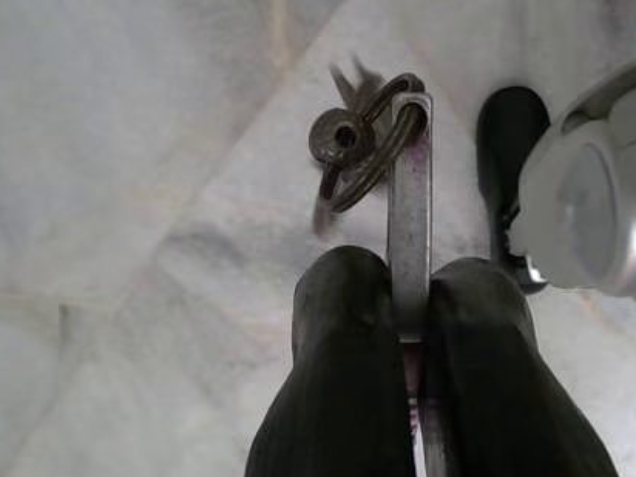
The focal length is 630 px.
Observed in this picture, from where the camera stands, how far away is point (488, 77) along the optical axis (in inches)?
23.51

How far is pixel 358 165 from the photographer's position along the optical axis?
9.2cm

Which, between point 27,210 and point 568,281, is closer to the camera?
point 568,281

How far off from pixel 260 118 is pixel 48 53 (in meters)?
0.235

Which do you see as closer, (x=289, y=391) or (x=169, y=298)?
(x=289, y=391)

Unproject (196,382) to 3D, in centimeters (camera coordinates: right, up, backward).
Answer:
(-13.7, -16.3, -71.6)

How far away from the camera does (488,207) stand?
604 mm

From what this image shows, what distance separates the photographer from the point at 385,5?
60.3 cm

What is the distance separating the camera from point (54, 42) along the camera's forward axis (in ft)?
2.205

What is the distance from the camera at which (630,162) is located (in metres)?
0.233

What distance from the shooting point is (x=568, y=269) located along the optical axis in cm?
31.2

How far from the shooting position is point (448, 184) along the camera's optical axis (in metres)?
0.621

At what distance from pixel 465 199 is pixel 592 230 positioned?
354 mm

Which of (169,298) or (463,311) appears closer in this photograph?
(463,311)

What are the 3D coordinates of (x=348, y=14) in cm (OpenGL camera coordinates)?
(3.0, 21.7, -61.0)

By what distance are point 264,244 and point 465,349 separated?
599 millimetres

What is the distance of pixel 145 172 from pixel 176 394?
9.99 inches

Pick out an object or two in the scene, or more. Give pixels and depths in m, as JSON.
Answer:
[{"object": "marble floor", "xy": [94, 73], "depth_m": 0.669}, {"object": "flat metal key", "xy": [409, 196], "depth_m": 0.087}]
